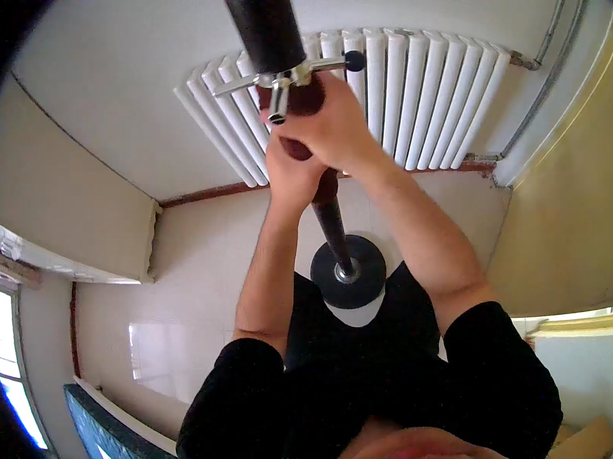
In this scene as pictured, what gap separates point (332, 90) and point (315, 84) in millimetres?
18

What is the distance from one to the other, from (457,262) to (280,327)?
289 millimetres

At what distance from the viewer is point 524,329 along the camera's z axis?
0.716 meters

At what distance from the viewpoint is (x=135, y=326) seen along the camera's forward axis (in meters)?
2.159

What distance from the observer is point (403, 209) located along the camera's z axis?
247 millimetres

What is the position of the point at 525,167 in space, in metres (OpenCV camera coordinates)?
(1.072, -0.322, 0.767)

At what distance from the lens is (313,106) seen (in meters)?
0.204

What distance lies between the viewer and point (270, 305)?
1.167 feet

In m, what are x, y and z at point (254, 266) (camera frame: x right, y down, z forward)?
(-0.079, 0.056, 0.352)

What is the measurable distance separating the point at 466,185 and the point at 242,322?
1.243 metres

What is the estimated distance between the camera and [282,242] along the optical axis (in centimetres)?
33.1

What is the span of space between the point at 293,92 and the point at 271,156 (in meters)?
0.095

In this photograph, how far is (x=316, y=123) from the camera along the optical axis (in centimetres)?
20.9

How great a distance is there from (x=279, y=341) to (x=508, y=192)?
137.1cm

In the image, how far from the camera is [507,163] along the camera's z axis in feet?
2.832

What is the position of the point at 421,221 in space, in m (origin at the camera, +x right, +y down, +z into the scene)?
(0.130, -0.009, 0.250)

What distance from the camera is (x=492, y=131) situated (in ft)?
2.728
